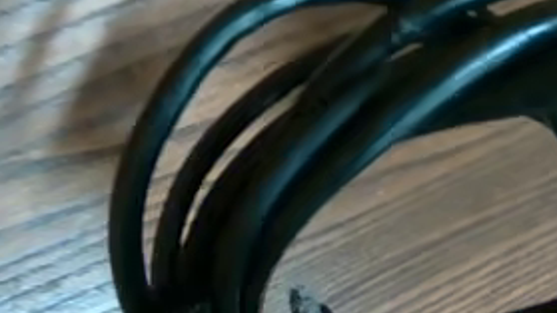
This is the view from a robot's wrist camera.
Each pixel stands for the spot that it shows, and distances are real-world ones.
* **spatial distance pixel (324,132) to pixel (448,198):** 5 in
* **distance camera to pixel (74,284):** 6 in
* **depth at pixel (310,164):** 4 in
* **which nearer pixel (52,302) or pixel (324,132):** pixel (324,132)
